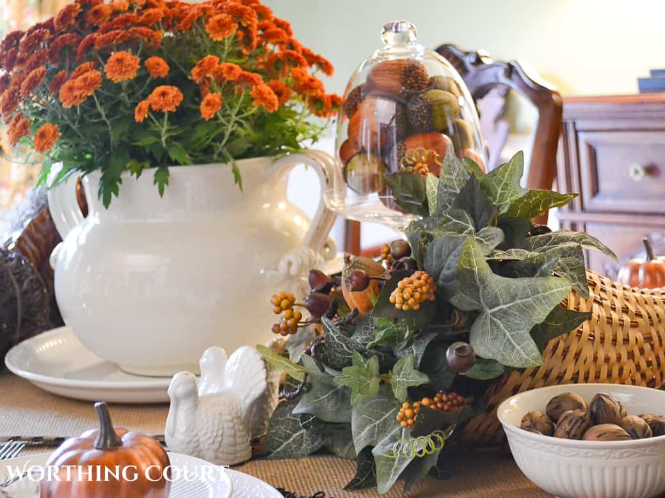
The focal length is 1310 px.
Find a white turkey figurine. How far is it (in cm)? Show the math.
Position in the image: (217, 406)
Edges: (192, 455), (248, 346)
Apparent size = √((248 − 192)² + (455 − 346)²) = 123 px
True size ≈ 11.1 cm
Depth = focal length × true size / apparent size = 1310 × 11.1 / 123 = 118.2 cm
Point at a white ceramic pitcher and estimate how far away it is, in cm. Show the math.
Position in the image: (184, 259)
Edges: (60, 305), (341, 185)
Apparent size = √((341 − 60)² + (305 − 185)²) = 306 px
True size ≈ 32.8 cm
Depth = focal length × true size / apparent size = 1310 × 32.8 / 306 = 140.4 cm
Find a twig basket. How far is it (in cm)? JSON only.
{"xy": [619, 341], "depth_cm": 115.8}
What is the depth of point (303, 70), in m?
1.477
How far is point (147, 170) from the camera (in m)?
1.387
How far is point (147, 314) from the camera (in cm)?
138.4
